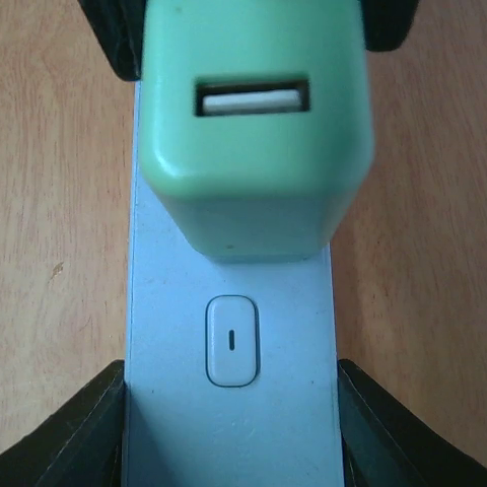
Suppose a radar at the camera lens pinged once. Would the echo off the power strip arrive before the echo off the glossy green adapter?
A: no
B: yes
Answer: A
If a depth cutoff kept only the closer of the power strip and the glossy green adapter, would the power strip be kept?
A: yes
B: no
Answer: B
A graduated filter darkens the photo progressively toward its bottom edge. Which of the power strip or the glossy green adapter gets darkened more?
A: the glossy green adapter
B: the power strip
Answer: B
